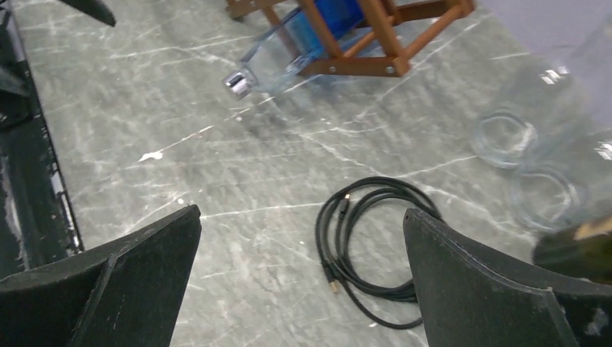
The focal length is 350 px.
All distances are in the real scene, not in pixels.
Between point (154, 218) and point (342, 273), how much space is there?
0.840ft

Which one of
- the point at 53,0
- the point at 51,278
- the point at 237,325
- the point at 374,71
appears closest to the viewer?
the point at 51,278

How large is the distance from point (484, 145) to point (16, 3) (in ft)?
2.634

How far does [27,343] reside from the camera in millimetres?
62

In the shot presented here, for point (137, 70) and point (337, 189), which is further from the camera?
point (137, 70)

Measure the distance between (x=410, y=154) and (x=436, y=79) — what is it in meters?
0.135

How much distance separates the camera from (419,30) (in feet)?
1.838

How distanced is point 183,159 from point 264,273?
0.196 meters

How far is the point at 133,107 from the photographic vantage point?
527 millimetres

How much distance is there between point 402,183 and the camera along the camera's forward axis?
463 mm

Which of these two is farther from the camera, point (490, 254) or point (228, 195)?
point (228, 195)

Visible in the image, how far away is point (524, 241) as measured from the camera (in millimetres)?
437

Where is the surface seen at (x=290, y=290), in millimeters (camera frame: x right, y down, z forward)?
(-19, 142, 427)

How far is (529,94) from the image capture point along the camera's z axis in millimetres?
386

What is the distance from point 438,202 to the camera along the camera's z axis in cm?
45.9

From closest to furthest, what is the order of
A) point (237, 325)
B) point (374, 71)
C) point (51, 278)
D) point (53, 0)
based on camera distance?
point (51, 278)
point (374, 71)
point (237, 325)
point (53, 0)

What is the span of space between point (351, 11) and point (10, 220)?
0.542 m

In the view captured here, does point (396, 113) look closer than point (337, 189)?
No

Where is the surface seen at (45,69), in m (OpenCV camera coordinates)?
(-0.414, -0.165, 0.557)

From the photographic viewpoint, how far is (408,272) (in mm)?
429

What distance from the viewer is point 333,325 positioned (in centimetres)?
41.1

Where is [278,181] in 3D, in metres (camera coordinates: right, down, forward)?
(-0.037, 0.011, 0.477)

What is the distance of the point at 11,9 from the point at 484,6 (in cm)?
80.7
